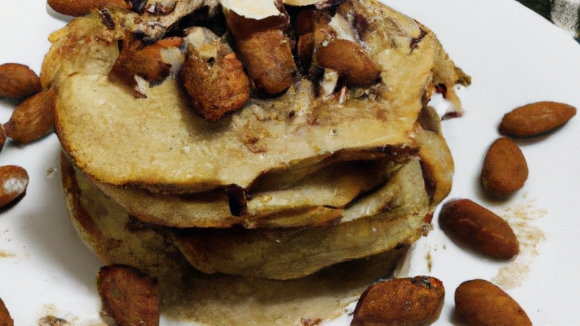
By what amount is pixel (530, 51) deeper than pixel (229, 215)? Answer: 3.0in
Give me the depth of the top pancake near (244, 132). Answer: 10.6in
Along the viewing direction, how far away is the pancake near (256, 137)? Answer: 10.5in
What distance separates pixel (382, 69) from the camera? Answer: 11.2in
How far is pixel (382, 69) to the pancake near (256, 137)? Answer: 1.6in
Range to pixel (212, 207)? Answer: 10.5in
